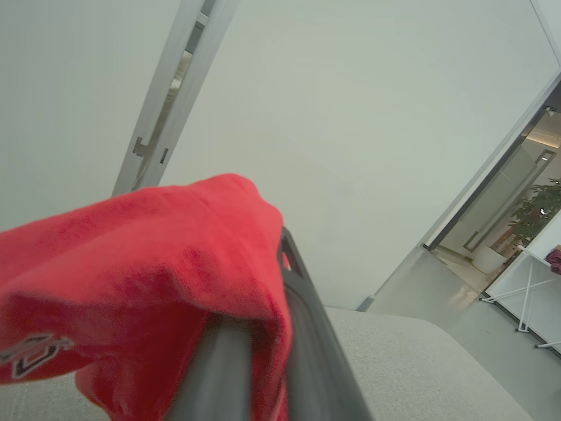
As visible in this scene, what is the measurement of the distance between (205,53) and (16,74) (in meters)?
0.324

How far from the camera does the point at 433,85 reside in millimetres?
800

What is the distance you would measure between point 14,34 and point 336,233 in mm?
896

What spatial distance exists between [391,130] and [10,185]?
2.979ft

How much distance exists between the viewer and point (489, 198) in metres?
4.384

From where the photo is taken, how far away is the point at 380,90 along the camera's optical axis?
29.16 inches

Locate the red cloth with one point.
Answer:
(117, 264)

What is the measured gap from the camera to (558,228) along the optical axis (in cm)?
298.1

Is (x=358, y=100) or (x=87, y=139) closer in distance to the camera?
(x=87, y=139)

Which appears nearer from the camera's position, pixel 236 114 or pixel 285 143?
pixel 236 114

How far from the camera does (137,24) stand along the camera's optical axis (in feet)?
1.536

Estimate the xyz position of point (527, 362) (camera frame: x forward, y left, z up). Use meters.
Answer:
(2.503, -2.083, -1.286)

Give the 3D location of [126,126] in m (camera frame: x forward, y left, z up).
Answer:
(0.544, 0.305, 0.168)

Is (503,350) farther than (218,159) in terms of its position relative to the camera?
Yes

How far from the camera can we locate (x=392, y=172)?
36.06 inches

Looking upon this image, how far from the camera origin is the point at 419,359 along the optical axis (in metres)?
0.650

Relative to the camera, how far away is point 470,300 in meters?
3.187

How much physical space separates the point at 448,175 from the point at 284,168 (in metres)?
0.641
